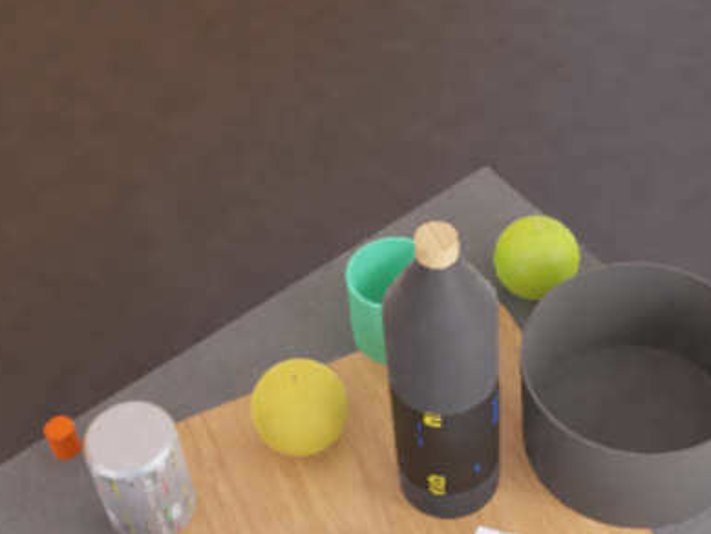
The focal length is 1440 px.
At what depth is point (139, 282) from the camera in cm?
243.0

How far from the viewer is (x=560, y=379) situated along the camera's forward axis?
130.2 cm

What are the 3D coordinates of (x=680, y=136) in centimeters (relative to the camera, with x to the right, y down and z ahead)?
(58.3, -23.4, 255.4)

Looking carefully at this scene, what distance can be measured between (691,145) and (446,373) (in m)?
1.592

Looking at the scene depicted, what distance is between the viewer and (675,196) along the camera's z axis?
8.072ft

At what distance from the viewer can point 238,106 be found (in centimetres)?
269.0

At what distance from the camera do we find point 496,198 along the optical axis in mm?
1459

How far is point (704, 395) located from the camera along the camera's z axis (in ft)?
4.192

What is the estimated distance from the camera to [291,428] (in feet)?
4.018

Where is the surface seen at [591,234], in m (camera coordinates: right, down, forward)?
(0.398, -0.054, 2.419)

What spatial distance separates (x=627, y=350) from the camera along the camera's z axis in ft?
4.322

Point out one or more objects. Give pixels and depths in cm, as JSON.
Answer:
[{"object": "pot", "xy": [653, 383], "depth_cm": 129.1}, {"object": "cylinder", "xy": [63, 437], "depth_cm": 127.1}, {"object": "can", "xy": [139, 470], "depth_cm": 115.2}]

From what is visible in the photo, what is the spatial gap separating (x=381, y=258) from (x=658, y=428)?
0.297 meters
